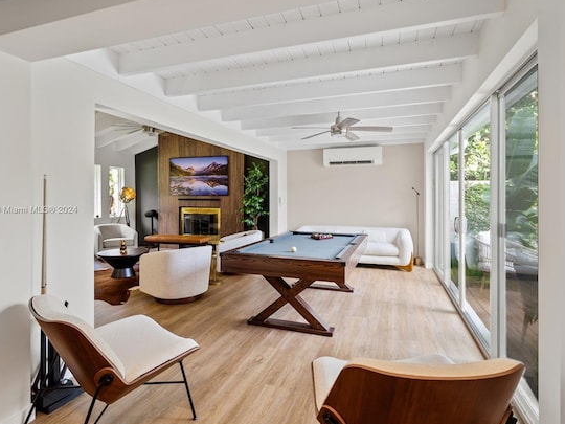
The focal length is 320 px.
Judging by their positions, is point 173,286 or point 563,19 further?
point 173,286

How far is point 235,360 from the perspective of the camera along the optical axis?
261cm

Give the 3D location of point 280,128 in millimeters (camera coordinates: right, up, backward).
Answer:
(-24, 1285, -4900)

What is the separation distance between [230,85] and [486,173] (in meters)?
2.46

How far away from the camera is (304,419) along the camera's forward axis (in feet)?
6.28

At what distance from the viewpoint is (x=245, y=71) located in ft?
9.96

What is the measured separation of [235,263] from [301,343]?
0.96 m

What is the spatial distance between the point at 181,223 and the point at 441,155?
594 cm

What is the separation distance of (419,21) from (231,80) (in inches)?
69.0

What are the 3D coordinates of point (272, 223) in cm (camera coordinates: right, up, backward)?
(-21, -24, -681)

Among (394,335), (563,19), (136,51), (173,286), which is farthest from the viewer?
(173,286)

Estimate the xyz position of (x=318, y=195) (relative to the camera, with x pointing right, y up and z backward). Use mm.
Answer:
(802, 374, -7126)

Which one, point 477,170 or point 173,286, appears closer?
point 477,170

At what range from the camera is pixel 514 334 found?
2.22m

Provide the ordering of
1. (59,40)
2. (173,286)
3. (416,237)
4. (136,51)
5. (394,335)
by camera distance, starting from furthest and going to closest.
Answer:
(416,237)
(173,286)
(394,335)
(136,51)
(59,40)

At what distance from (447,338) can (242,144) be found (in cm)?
373

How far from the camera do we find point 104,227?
7.12m

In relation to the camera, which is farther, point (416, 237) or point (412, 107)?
point (416, 237)

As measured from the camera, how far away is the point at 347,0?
6.40ft

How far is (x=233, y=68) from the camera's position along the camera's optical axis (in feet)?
10.0

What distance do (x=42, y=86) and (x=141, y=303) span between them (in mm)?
2804

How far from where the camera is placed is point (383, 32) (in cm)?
208

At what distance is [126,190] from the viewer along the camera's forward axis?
290 inches
